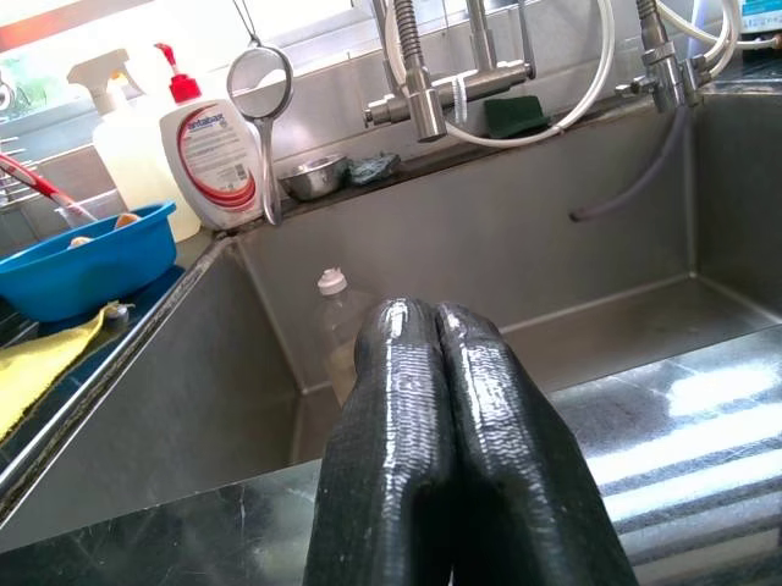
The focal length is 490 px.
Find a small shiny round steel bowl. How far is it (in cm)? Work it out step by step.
Location: (319, 177)
Edges: (286, 188), (347, 168)
Span in the image = √((347 - 286)² + (188 - 168)²) = 64 px
Actual span ≈ 7.1 cm
Depth = focal length × actual span / span in the image = 490 × 7.1 / 64 = 54.4 cm
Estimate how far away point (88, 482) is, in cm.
23.6
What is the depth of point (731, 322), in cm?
51.7
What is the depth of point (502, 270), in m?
0.598
